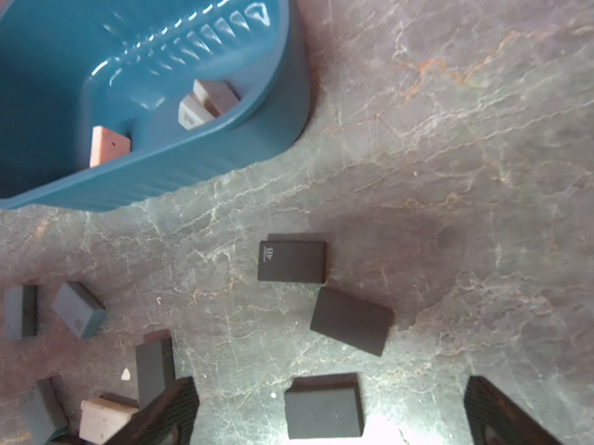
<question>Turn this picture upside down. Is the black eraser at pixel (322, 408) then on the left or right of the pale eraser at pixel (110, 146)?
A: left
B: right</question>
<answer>A</answer>
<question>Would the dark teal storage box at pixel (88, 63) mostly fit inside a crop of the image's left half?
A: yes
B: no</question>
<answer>A</answer>
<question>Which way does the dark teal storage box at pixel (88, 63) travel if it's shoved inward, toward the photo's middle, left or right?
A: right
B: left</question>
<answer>A</answer>
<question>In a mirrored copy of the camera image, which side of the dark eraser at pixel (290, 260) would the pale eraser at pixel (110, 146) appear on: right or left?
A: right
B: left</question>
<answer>A</answer>
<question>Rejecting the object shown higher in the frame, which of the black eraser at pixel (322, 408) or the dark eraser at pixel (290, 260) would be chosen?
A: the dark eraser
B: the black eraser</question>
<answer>B</answer>
